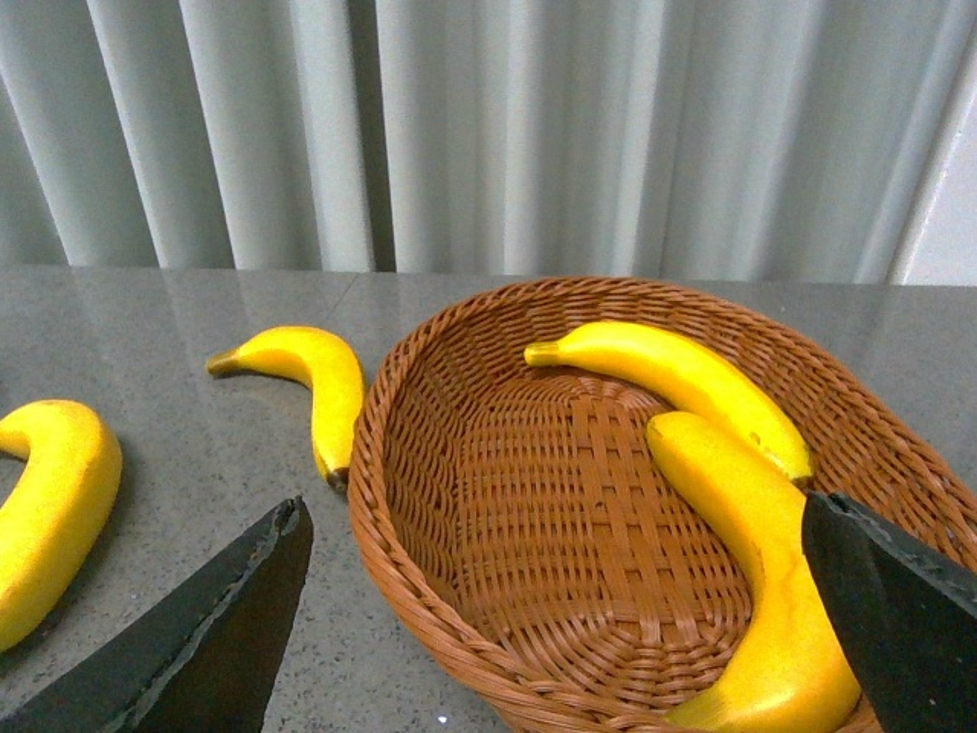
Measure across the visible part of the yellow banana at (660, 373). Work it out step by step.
Actual span: about 15.8 cm
Endpoints: (569, 333), (801, 435)
Span in pixels = sqrt((801 - 569)^2 + (435 - 333)^2) = 253 px
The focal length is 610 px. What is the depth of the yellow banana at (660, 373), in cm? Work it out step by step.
Depth = focal length * actual span / span in pixels = 610 * 15.8 / 253 = 38.1 cm
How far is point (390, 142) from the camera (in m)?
0.584
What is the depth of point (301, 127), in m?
0.611
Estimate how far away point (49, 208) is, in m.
0.651
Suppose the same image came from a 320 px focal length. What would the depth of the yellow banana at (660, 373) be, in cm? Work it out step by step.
Depth = focal length * actual span / span in pixels = 320 * 15.8 / 253 = 20.0 cm
